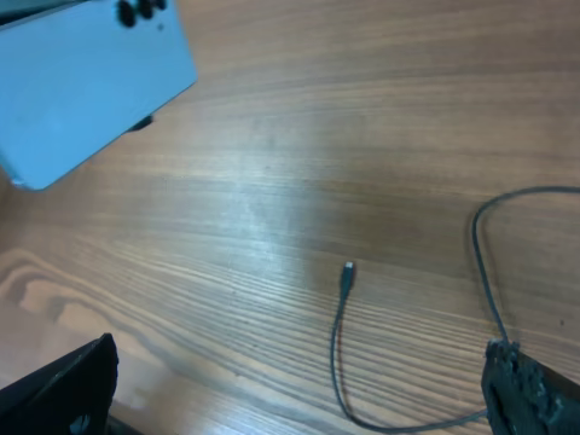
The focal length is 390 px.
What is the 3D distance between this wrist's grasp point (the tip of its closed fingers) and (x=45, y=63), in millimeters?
190

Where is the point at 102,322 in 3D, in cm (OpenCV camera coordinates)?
(-28.5, 15.9, 60.2)

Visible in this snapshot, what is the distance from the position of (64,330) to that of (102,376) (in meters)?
0.65

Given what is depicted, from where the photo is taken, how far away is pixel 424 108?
463 mm

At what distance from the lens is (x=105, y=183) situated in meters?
0.71

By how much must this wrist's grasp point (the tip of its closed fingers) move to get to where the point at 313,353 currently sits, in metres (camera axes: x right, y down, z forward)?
(0.024, 0.115, 0.337)

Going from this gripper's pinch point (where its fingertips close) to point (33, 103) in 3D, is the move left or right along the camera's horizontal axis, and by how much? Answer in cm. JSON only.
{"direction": "left", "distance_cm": 12.5}

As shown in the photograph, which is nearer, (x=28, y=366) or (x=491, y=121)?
(x=491, y=121)

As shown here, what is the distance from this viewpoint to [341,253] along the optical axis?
454mm

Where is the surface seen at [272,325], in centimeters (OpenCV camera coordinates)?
(-2.0, 12.8, 46.6)

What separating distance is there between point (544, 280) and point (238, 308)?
33.6 cm

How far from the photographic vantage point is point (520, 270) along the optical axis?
0.36 meters

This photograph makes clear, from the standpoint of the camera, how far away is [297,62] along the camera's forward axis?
0.58 metres

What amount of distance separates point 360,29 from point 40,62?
0.46m

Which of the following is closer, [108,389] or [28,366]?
[108,389]

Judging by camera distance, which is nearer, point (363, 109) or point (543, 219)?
point (543, 219)

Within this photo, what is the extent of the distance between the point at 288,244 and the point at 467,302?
21.4 cm

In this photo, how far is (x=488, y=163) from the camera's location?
1.337 ft

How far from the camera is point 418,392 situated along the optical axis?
14.65 inches

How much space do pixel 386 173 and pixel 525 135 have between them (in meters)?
0.15

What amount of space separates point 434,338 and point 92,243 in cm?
56.2

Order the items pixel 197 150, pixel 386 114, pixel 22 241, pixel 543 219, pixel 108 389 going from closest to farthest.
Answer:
pixel 108 389
pixel 543 219
pixel 386 114
pixel 197 150
pixel 22 241

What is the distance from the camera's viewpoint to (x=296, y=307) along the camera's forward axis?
45.9cm

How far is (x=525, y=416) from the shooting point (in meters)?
0.08

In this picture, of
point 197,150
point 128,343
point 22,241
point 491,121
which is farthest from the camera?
point 22,241

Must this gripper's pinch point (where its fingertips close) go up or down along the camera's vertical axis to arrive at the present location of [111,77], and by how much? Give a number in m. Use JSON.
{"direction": "up", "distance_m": 0.114}

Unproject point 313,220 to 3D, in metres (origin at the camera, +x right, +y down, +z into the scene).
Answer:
(0.030, 0.004, 0.485)
